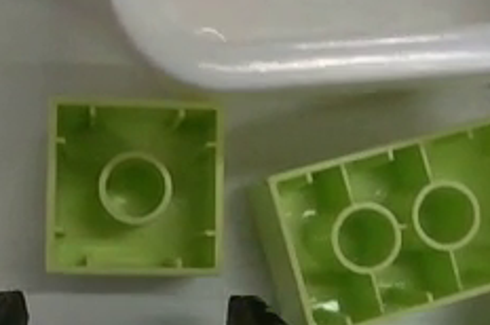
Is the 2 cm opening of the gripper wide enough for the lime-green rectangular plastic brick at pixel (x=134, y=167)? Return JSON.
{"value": false}
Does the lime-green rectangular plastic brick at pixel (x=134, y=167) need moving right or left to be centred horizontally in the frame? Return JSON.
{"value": "right"}
